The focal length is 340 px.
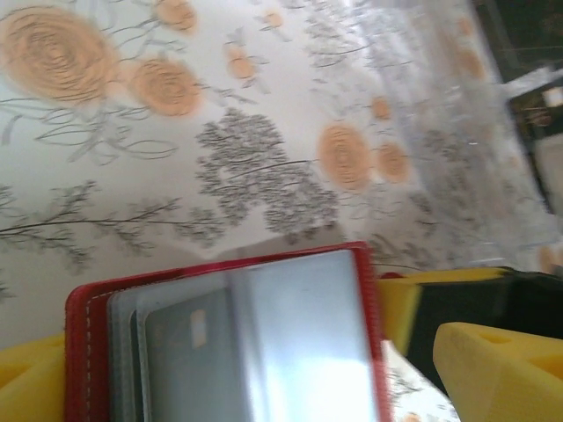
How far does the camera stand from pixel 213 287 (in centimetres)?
12.5

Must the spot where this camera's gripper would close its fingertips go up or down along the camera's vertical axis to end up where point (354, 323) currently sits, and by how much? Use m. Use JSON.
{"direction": "down", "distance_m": 0.018}

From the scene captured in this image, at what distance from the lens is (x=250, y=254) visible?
16.1 centimetres

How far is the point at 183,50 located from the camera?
6.36 inches

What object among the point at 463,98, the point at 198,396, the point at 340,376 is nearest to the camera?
the point at 198,396

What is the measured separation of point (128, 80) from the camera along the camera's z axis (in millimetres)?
145

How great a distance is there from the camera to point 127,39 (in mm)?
148

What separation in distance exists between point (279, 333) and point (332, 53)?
0.173 meters

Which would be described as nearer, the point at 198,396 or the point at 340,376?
the point at 198,396

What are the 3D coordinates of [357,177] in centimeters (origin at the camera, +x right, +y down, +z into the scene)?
(4.5, -2.1, 20.9)

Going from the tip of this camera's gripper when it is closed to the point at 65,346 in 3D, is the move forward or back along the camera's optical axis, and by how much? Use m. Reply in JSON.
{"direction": "back", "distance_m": 0.022}

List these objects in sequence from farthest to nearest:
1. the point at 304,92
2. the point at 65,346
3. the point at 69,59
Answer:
the point at 304,92
the point at 69,59
the point at 65,346

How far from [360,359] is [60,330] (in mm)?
124

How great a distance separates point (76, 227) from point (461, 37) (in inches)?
13.61

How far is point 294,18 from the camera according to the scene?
0.670ft

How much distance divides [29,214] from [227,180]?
77mm

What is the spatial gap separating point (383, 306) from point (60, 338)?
14.0 cm

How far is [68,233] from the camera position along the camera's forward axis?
0.407ft

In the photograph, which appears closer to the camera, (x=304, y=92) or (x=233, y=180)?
(x=233, y=180)

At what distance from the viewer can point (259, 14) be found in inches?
7.50

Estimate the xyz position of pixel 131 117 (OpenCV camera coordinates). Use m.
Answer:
(-0.064, -0.040, 0.143)

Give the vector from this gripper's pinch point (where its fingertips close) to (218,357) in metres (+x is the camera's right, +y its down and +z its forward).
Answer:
(-0.025, 0.017, 0.027)

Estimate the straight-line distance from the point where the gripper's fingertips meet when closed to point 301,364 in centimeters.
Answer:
6.0

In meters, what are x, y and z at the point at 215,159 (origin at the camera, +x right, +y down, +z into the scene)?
(-0.032, -0.024, 0.161)

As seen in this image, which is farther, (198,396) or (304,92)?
(304,92)

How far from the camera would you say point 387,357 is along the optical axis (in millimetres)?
195
